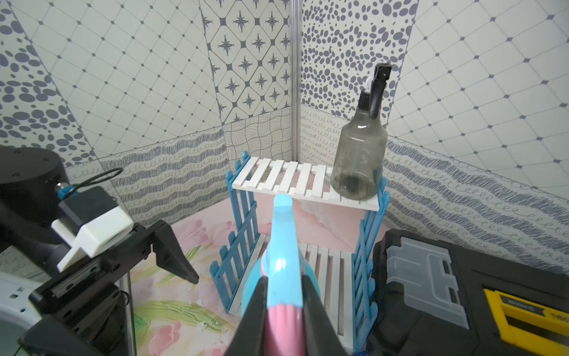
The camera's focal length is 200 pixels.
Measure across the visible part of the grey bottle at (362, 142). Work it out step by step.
Actual size ≈ 19.2 cm
Edges: (352, 199), (377, 64)
Size in pixels = √((377 - 352)² + (199 - 64)²) = 137 px
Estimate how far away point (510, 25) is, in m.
0.34
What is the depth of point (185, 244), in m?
0.62
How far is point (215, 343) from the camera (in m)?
0.42
